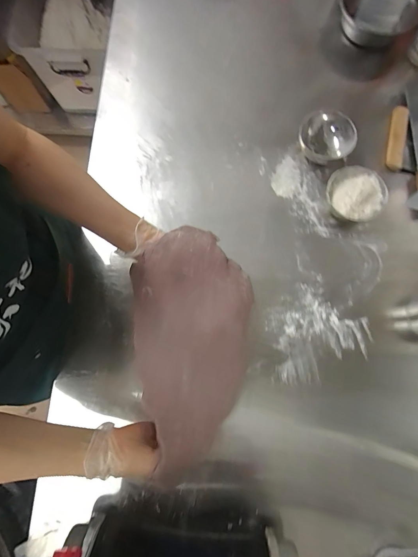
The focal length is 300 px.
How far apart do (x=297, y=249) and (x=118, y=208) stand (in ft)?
1.173

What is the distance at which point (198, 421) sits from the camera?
47.5 centimetres

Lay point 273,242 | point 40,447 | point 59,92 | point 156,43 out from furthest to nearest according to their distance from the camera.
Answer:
point 59,92 > point 156,43 > point 273,242 > point 40,447

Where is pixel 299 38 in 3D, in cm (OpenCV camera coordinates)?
(23.3, -61.8, 77.1)

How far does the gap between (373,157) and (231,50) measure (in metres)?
0.474

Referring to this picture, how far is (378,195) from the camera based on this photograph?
0.578m

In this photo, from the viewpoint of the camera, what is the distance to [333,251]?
0.604 meters

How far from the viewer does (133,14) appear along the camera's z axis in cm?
76.9

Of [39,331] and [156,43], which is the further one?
[156,43]

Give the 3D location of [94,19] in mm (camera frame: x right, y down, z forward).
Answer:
(-453, -1019, 1177)

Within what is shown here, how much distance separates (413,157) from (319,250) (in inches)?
12.74

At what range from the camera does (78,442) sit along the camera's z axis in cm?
39.9

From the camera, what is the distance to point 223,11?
799mm

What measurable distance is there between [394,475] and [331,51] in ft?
3.502

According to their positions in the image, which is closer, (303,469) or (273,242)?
(273,242)

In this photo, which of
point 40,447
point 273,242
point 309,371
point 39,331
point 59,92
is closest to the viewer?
point 40,447

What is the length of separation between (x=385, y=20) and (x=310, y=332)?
0.756m

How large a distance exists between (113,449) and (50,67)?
1.379m

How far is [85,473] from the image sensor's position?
0.390 m

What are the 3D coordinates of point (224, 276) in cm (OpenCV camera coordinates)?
(2.4, -0.2, 46.3)

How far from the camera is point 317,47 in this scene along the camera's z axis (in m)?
0.743

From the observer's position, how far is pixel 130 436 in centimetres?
43.6

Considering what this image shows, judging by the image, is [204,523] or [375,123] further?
[375,123]
